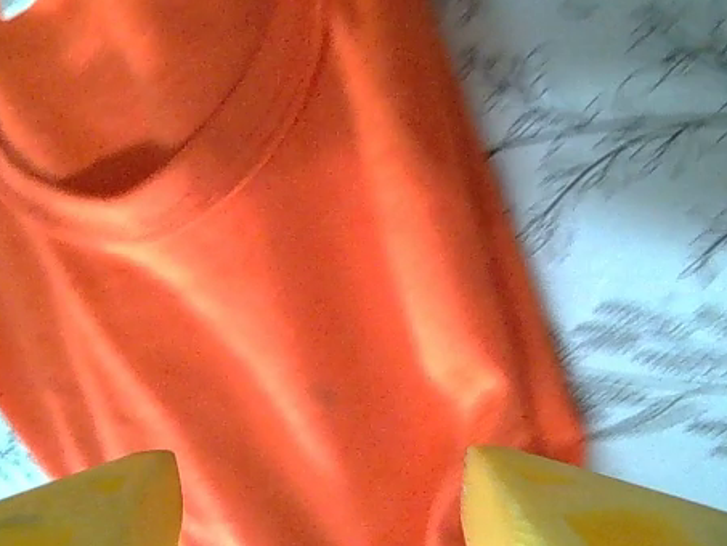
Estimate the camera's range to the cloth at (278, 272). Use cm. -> approximately 14.7 centimetres
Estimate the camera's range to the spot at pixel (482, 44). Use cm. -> approximately 12.5 centimetres
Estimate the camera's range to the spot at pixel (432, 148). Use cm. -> approximately 12.3 centimetres
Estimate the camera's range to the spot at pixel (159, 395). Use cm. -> approximately 17.7 centimetres
